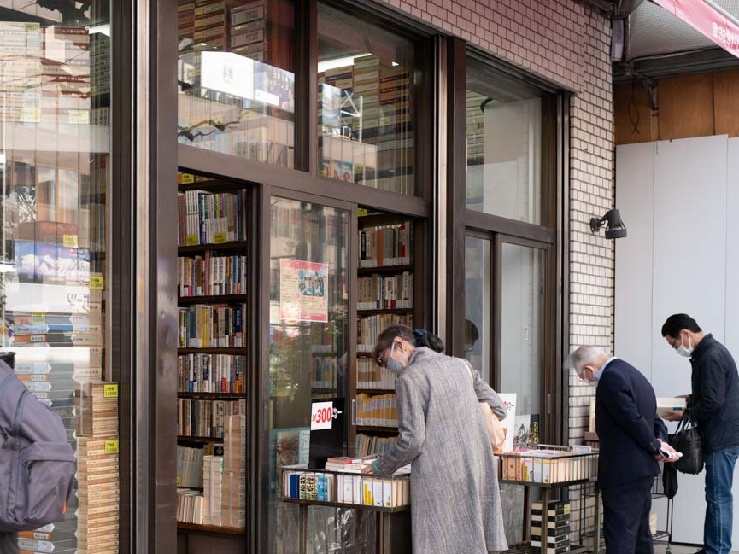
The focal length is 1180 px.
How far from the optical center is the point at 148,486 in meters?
5.58

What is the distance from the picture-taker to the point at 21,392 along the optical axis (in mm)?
3197

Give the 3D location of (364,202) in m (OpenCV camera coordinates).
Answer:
(-0.04, -0.47, 7.67)

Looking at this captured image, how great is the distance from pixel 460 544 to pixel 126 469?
1.70m

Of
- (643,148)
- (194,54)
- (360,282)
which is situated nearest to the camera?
(194,54)

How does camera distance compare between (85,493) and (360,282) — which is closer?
(85,493)

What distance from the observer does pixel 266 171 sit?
6756 mm

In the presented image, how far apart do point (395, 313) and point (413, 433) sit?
8.43 feet

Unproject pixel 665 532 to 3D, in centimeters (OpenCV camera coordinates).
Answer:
(251, 219, 1031)

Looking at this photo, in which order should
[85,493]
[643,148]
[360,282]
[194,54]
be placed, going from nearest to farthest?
1. [85,493]
2. [194,54]
3. [360,282]
4. [643,148]

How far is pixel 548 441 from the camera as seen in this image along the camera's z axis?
990 cm

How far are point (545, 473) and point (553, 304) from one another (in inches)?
111

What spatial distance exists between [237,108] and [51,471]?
12.9ft

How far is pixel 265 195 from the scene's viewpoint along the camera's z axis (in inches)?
266

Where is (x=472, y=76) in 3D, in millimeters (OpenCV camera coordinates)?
(745, -1476, 9107)

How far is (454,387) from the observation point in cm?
597

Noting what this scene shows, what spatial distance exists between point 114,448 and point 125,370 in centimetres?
38

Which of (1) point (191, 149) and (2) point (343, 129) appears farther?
(2) point (343, 129)

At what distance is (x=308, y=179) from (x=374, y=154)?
94 cm

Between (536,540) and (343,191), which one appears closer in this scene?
(343,191)

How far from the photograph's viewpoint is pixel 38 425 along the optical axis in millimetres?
3146

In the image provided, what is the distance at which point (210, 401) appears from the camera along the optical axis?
7.32 metres

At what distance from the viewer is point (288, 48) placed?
7181 mm
